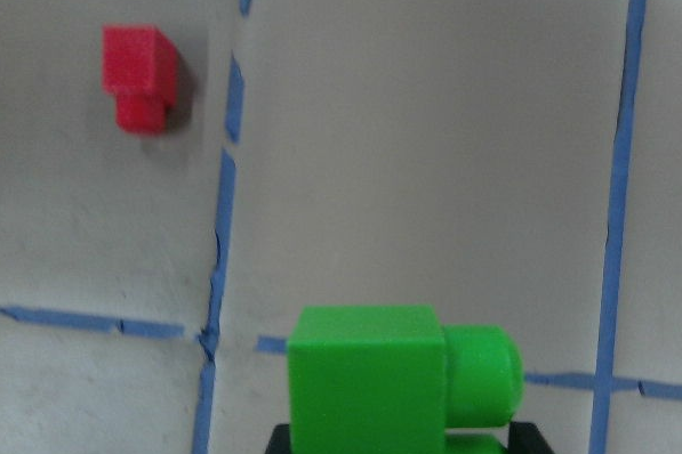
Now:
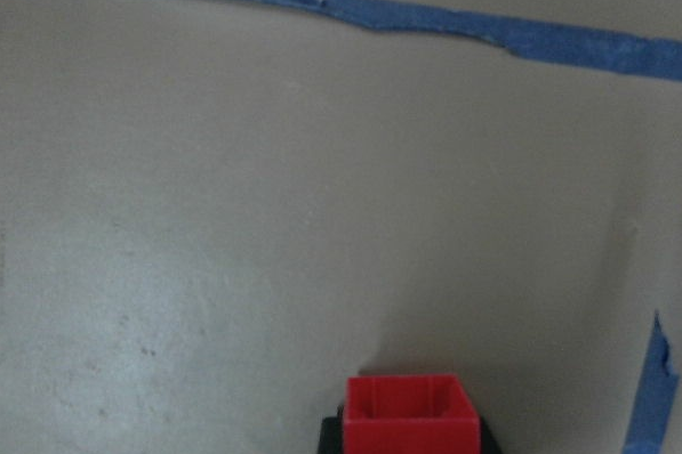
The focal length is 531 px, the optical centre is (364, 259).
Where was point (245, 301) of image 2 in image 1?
[56, 70]
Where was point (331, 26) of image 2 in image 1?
out of view
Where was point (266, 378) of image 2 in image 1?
[66, 106]
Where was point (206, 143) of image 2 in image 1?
[39, 1]
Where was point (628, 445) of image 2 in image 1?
[230, 120]
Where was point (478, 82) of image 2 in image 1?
out of view
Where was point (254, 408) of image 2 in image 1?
[61, 121]
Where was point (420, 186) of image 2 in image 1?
[132, 12]
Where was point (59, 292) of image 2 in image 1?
out of view
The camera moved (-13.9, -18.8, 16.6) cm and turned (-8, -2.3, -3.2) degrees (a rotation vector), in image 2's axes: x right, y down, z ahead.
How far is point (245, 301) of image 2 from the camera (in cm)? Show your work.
Same point in image 1: (56, 70)
Lens distortion: small
With the camera's turn undone = (56, 70) rotated by (8, 2.3, 3.2) degrees = (79, -31)
Disparity in y = -31 - 301 = -332 px
Pixels from centre = -31 - 259 = -290 px
Depth = (focal length * move down - pixels from centre * move ahead) / disparity = (531 * (-18.8) - (-290) * 16.6) / (-332) = (-9982.8 - (-4814)) / (-332) = -5168.8 / (-332) = 15.6 cm
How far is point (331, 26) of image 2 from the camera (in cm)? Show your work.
Same point in image 1: out of view, so can't triangulate
Depth ≈ 14.4 cm
